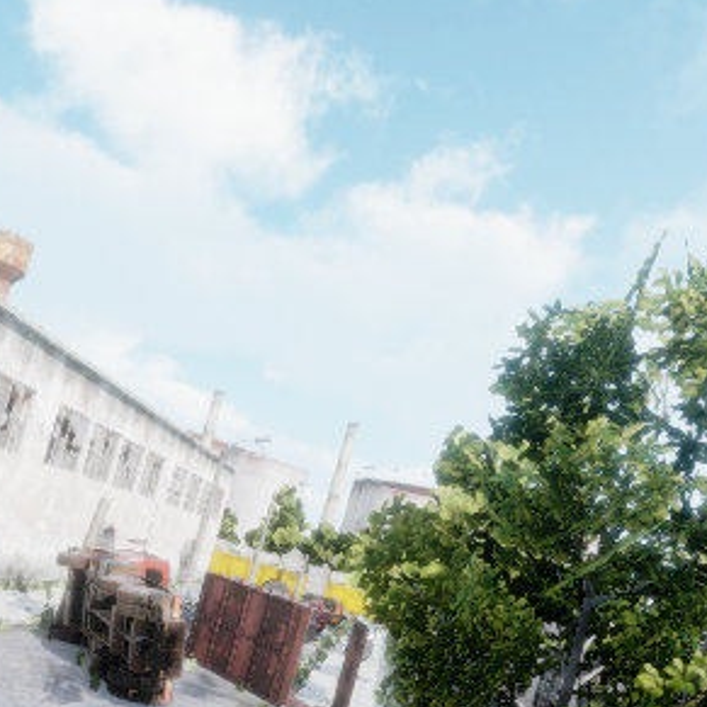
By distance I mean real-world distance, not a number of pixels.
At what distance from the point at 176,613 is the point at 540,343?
12.4 meters

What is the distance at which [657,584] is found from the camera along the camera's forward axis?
8.72 m

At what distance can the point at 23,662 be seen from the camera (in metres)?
17.7

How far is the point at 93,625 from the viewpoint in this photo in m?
21.0

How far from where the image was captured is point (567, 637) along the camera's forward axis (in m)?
10.6

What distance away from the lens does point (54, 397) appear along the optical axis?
30.3m

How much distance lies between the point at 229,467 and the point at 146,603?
45.6m

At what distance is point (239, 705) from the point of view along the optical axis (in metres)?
20.4

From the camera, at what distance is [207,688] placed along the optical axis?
840 inches

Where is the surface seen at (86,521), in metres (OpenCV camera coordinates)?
(-12.94, 8.07, 35.53)

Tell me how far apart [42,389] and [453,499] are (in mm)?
16557

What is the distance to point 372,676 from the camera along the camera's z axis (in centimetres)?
3488

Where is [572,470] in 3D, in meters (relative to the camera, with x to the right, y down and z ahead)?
(2.35, 1.38, 9.17)

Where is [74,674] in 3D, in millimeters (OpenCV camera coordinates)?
(-7157, 8263, 18119)

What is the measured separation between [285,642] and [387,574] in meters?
15.2

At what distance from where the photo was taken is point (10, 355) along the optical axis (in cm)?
2652

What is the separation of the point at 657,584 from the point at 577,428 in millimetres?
1954
